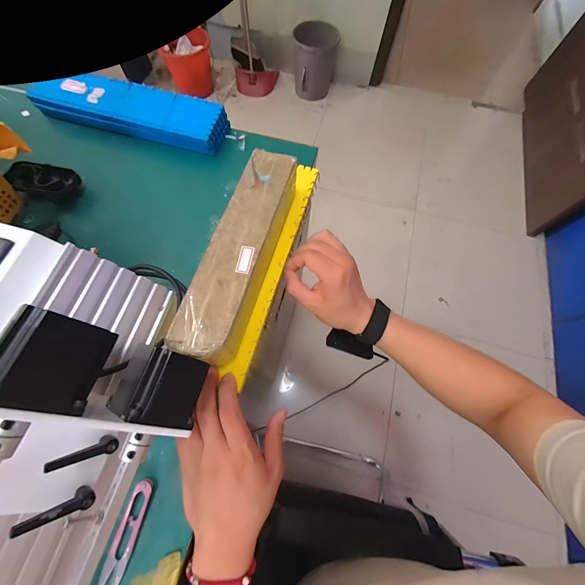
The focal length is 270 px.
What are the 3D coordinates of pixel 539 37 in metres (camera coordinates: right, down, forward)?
(1.272, -1.318, 1.399)

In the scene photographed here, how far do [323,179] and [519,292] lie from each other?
1.038m

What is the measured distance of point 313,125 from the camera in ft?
5.171

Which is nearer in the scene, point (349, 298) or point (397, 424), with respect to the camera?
point (349, 298)

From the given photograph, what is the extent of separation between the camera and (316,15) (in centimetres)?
136.0

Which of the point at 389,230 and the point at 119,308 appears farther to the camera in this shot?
the point at 389,230

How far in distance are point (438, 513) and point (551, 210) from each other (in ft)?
3.798

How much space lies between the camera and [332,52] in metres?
1.427

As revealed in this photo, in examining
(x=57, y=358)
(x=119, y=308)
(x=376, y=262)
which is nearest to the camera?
(x=57, y=358)

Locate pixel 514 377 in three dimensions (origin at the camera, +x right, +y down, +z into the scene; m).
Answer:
(0.269, 0.103, 0.329)

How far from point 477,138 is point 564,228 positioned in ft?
2.026

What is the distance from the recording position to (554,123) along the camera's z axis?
107.9cm

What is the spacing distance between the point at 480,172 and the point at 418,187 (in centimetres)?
28.8

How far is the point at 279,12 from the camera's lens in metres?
1.375

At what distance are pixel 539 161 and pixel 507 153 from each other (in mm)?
163

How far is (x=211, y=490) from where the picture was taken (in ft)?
0.870

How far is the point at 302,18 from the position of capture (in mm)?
1386

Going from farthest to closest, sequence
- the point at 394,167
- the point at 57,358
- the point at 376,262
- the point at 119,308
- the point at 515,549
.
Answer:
the point at 376,262 → the point at 394,167 → the point at 515,549 → the point at 119,308 → the point at 57,358

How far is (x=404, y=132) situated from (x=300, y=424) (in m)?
1.502

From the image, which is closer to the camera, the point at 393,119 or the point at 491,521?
the point at 491,521

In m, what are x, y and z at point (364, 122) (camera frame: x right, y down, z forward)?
(0.399, -0.942, 1.504)

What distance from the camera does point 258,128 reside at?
1720 millimetres

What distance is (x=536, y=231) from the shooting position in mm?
1106
